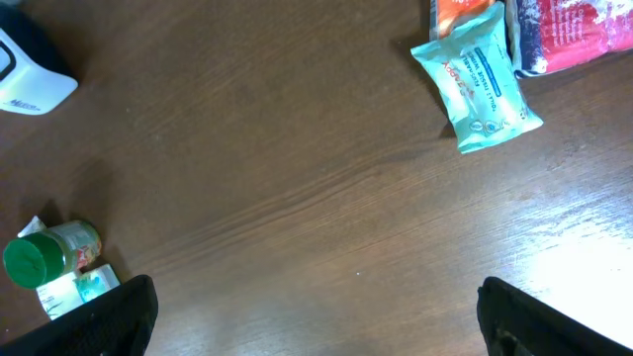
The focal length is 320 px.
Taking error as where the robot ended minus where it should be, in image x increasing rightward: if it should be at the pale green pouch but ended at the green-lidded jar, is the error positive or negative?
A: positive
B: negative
B
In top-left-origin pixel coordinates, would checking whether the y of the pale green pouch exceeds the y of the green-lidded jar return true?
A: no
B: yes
A
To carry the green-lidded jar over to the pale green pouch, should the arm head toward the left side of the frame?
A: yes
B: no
B
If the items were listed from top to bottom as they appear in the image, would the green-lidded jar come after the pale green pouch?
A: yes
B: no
A
